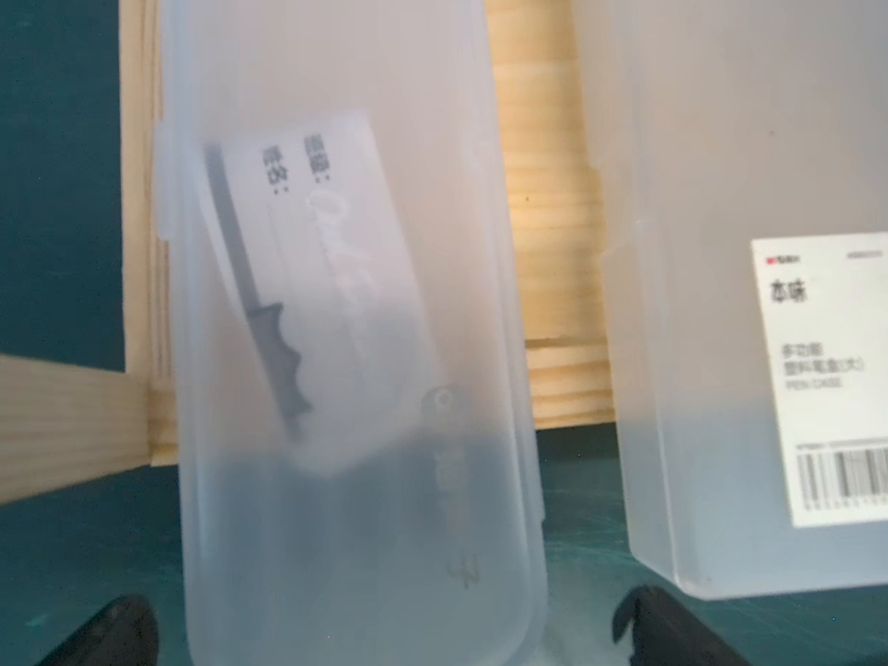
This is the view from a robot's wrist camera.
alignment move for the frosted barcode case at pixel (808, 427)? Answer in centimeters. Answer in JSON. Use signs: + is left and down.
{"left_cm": -8.3, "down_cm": -2.6}
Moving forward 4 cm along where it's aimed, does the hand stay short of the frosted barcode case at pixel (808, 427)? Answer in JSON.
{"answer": false}
